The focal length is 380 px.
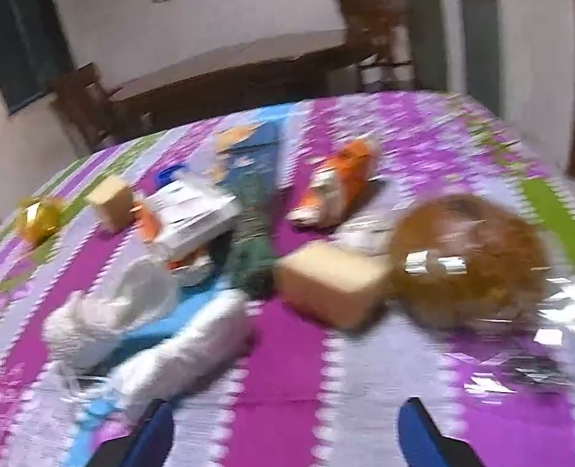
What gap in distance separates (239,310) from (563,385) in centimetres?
16.3

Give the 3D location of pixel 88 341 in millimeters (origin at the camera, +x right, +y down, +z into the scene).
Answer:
(-112, 56, 184)

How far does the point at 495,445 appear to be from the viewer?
11.7 centimetres

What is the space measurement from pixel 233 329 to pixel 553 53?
7.682ft

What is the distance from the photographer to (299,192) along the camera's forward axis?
1.068 feet

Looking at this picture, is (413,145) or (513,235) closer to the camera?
(513,235)

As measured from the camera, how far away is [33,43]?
5.403ft

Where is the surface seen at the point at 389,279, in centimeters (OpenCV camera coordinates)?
(5.1, 2.2, 18.4)

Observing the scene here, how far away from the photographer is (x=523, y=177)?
29.4 centimetres

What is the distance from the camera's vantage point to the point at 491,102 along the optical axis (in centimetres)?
216.9

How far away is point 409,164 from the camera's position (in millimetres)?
338

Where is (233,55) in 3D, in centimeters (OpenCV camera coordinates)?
(-22.1, -75.9, 146.0)

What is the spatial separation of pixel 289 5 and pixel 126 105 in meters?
1.275

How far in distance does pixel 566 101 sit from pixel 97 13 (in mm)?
2830

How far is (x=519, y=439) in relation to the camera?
0.116 metres

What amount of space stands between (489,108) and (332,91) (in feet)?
3.514

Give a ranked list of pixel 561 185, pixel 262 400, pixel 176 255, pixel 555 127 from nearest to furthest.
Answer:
pixel 262 400 < pixel 176 255 < pixel 561 185 < pixel 555 127

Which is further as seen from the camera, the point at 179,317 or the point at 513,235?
the point at 179,317

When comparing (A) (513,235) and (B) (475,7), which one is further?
(B) (475,7)

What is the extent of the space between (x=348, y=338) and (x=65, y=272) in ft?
0.880

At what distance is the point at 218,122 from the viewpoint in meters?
0.606

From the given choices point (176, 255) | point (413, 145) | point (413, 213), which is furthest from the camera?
point (413, 145)

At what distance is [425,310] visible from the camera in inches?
6.74
